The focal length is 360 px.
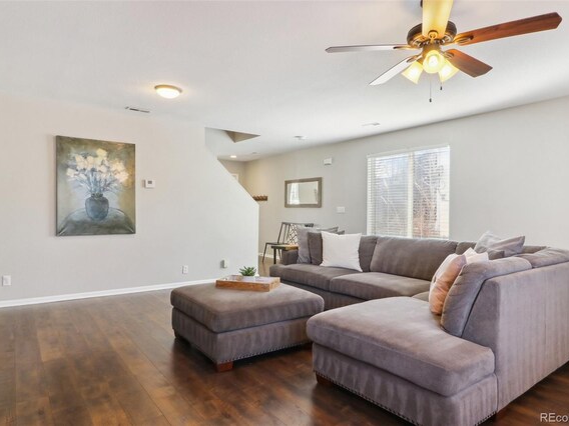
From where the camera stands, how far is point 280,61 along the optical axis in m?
3.15

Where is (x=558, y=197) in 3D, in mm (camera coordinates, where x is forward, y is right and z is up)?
(4097, 3078, 175)

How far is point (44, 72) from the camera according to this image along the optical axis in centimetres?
345

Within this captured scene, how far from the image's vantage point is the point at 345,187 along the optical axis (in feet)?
22.1

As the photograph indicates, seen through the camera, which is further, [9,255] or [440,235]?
[440,235]

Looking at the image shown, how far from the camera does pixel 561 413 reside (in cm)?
201

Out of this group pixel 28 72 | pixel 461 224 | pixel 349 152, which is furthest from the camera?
pixel 349 152

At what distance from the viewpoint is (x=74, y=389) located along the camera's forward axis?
88.8 inches

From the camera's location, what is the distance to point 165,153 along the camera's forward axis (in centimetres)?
527

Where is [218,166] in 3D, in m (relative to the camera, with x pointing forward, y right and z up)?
(5.77, -1.04, 0.74)

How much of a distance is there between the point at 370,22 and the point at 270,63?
0.99 metres

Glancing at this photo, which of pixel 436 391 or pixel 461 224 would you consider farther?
pixel 461 224

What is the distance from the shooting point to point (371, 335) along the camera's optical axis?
6.49 feet

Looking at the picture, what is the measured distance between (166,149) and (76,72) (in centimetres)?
189

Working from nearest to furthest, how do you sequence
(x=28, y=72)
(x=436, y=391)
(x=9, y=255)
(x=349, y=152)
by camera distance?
(x=436, y=391) → (x=28, y=72) → (x=9, y=255) → (x=349, y=152)

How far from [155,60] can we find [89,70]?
28.9 inches

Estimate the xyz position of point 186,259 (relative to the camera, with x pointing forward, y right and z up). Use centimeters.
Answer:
(545, -146, -70)

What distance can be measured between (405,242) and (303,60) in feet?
7.20

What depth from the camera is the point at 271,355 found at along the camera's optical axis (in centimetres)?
283

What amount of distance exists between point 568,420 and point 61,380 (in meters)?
3.00

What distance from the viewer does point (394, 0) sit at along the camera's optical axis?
220 cm

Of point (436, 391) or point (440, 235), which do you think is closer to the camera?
point (436, 391)

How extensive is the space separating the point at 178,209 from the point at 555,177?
480 centimetres
